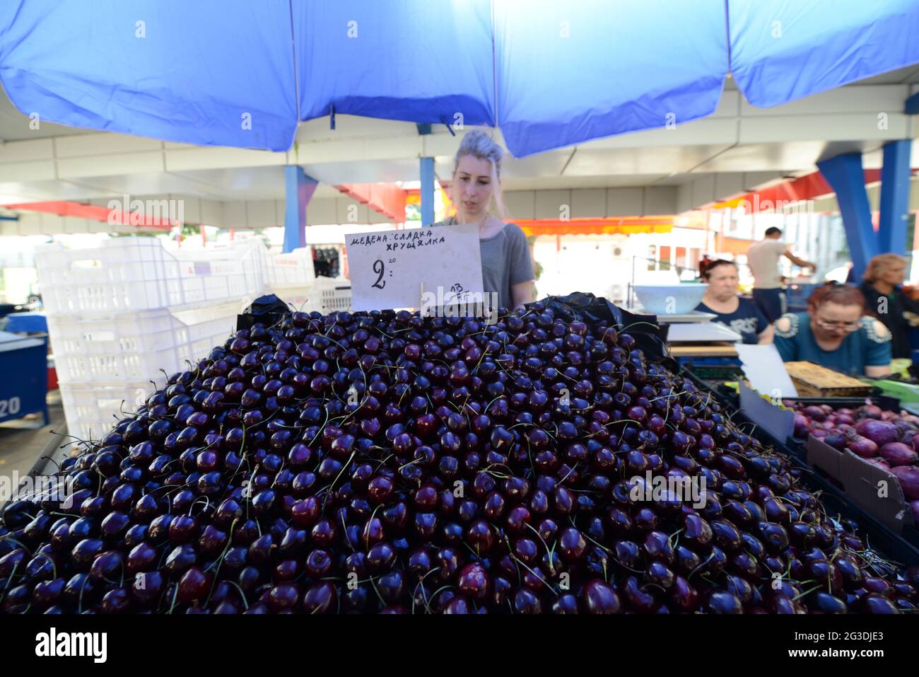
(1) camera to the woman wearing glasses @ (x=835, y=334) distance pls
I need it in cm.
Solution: about 206.4 centimeters
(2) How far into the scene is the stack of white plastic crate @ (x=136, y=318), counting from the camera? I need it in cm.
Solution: about 184.6 centimeters
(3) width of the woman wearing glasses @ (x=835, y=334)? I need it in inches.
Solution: about 19.1 inches
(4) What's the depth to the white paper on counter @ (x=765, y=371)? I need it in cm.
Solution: about 165.2 centimeters
